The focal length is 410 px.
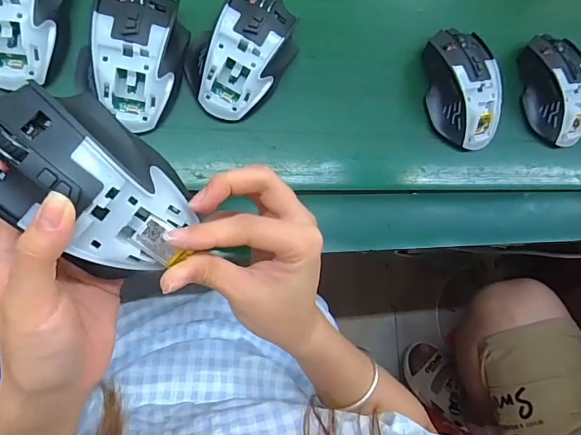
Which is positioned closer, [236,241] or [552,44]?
[236,241]

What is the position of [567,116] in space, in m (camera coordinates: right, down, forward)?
(0.280, -0.102, 0.414)

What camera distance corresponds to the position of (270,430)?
286mm

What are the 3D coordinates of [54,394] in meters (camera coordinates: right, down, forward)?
(-0.117, 0.088, 0.203)

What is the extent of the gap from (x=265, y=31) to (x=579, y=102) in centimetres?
32.8

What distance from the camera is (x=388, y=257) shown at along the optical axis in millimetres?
1221

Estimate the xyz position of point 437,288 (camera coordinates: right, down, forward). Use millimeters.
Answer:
(434, 210, 1214)

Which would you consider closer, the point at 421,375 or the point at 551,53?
the point at 551,53

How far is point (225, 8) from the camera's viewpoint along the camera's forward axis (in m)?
0.319

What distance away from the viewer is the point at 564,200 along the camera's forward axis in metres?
0.425

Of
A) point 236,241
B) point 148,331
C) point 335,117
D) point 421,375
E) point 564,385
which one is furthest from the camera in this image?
point 421,375

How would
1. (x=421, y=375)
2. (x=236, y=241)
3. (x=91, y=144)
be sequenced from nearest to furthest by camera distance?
(x=91, y=144) < (x=236, y=241) < (x=421, y=375)

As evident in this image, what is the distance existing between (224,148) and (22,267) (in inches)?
7.70

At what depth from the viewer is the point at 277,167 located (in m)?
0.352

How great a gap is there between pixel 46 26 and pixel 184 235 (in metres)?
0.206

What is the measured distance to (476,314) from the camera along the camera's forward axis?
705mm

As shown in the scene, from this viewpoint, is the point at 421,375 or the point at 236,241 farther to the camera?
the point at 421,375

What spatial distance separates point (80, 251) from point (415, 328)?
1149 millimetres

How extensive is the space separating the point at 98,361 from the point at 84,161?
11.6cm

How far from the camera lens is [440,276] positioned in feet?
3.956

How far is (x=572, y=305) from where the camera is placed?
0.785m

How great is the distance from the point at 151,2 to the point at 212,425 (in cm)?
32.0

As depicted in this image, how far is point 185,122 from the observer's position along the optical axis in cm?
33.8
